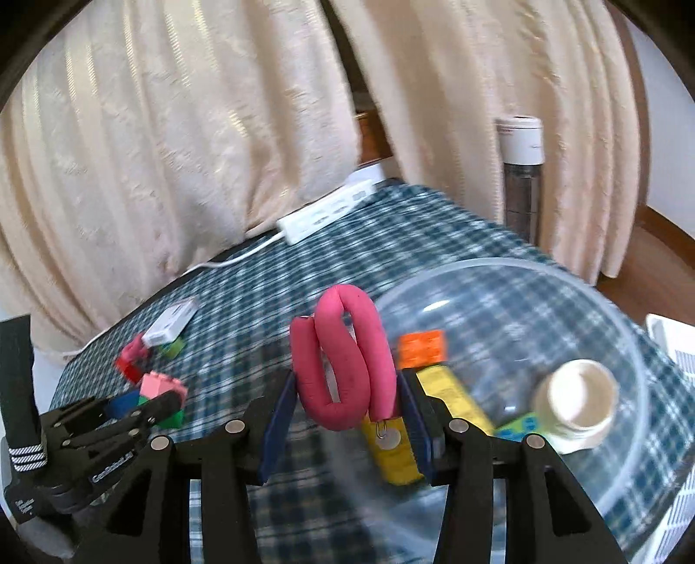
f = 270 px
Prompt: Please compare the pink roll and the orange block and say which is nearer to the camera.
Response: pink roll

Prompt: How wide must the gripper open to fit around the pink roll? Give it in centimetres. Digits only.
Response: 4.4

Prompt: If you stretched a string from the pink roll @ x=363, y=365 straight to the orange block @ x=418, y=349, how long would it be? Give it in centimetres. Digits only.
Response: 8.5

